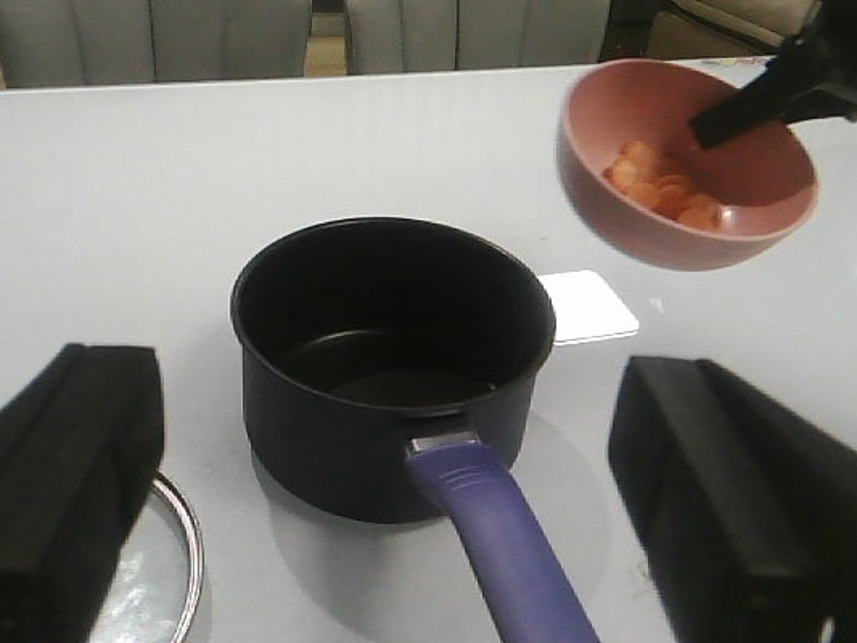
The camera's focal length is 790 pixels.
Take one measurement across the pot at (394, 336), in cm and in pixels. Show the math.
Physical size ≈ 13.9 cm
Edge pixels: (259, 458), (525, 423)
Size in the image = √((525 − 259)² + (458 − 423)²) = 268 px
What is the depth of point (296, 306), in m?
0.48
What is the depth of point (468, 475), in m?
0.31
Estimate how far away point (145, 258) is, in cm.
58.9
